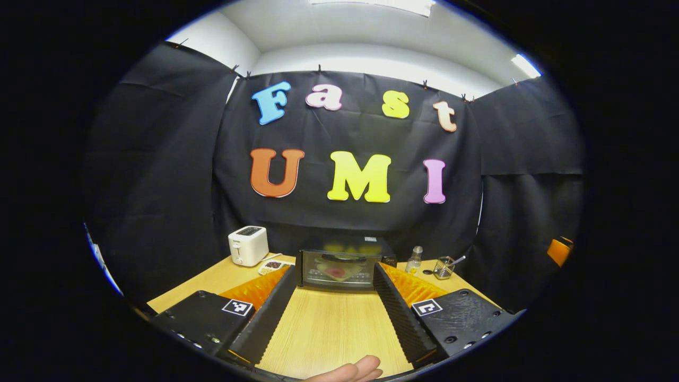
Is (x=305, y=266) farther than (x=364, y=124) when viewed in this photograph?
No

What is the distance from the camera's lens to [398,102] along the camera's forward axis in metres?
0.910

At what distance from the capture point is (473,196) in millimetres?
823

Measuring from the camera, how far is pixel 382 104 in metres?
0.897

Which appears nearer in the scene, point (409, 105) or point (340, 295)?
point (340, 295)

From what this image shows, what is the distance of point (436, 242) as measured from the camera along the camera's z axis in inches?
33.82

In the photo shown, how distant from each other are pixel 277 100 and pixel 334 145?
49.5 centimetres

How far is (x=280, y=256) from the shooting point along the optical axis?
2.603ft

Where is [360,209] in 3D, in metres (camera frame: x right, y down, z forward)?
(0.120, 0.091, 0.868)

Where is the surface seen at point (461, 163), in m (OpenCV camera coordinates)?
(0.799, -0.224, 0.860)

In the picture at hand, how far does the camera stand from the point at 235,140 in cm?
80.8

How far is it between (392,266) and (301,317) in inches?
12.97

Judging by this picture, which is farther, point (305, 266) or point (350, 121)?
point (350, 121)

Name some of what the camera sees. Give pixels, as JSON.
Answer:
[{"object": "table", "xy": [329, 329]}]

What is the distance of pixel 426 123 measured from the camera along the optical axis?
88.6cm

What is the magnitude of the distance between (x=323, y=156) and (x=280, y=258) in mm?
643

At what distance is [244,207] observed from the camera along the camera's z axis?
2.764 feet

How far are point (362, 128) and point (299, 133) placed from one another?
358 mm
